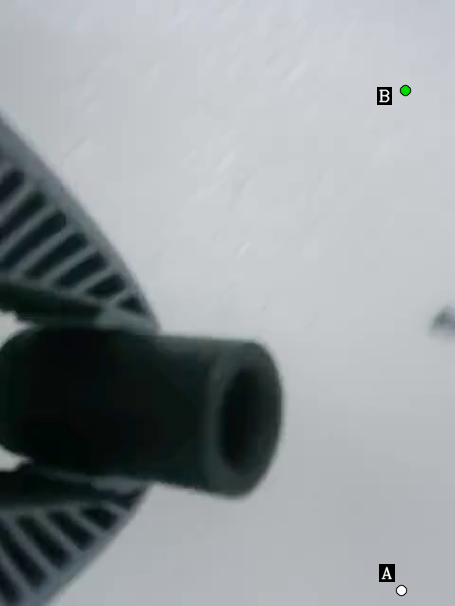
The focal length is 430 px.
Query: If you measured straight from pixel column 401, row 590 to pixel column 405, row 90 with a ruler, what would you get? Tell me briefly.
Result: distance from pixel column 401, row 590 to pixel column 405, row 90 is roughly 0.279 m
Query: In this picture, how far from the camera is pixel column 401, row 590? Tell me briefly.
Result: From the viewpoint of this photo, pixel column 401, row 590 is 0.239 m away.
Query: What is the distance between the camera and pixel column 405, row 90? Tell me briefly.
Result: The estimated depth of pixel column 405, row 90 from the camera is 0.241 m.
